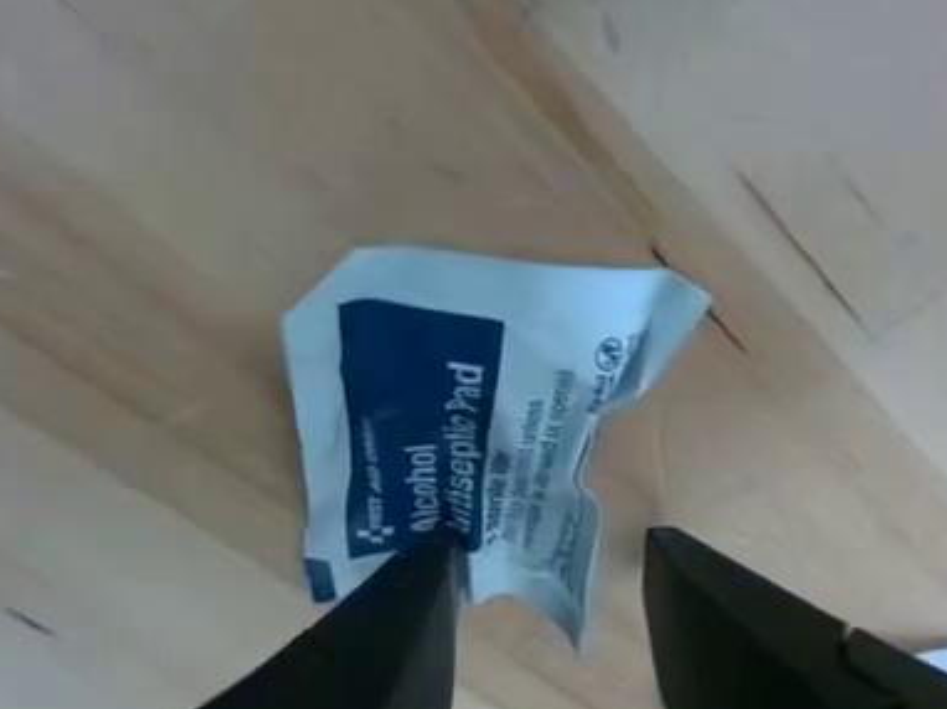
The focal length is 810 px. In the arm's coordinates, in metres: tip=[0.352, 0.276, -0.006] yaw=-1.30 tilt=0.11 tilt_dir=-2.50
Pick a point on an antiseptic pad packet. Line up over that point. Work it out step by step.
Antiseptic pad packet: pixel (472, 452)
Where the gripper would land: (568, 572)
Gap right in the image ≈ -0.013 m
Gap up in the image ≈ 0.020 m
Image right, in the arm's axes = (cos(yaw), sin(yaw)) = (cos(-1.30), sin(-1.30)) = (0.267, -0.964)
Image up, in the arm's axes = (-sin(yaw), cos(yaw)) = (0.964, 0.267)
Move = gap right × image right + gap up × image up = -0.013 × (0.267, -0.964) + 0.020 × (0.964, 0.267) = (0.016, 0.018) m
Target = tip + move = (0.352, 0.276) + (0.016, 0.018) = (0.368, 0.294) m
Distance to move = √(0.016² + 0.018²) = 0.024 m
Lined up already (within 0.02 m)? 0.024 ≥ 0.02, so no
